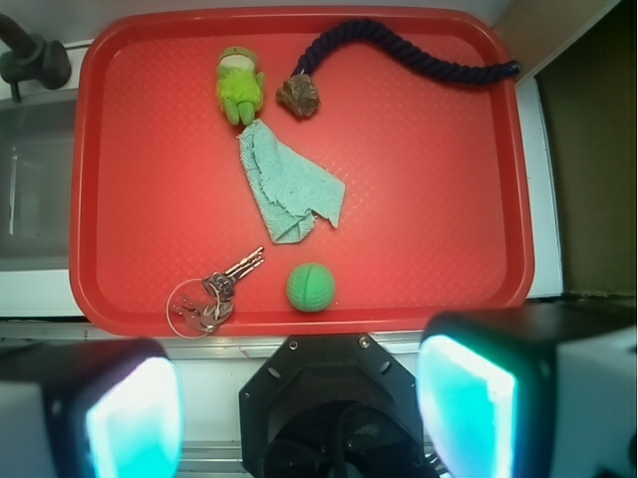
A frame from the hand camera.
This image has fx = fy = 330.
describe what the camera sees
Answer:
A red tray holding a small green figure, a dark rope, a brown rocky lump, a teal cloth, a bunch of keys and a green ball, with parts of a black gripper at the bottom edge.
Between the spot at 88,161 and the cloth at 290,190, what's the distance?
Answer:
roughly 18.3 cm
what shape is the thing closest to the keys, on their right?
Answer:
round, like a ball
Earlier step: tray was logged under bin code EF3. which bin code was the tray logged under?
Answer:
EF3
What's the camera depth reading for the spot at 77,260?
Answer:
Maybe 27.2 cm.
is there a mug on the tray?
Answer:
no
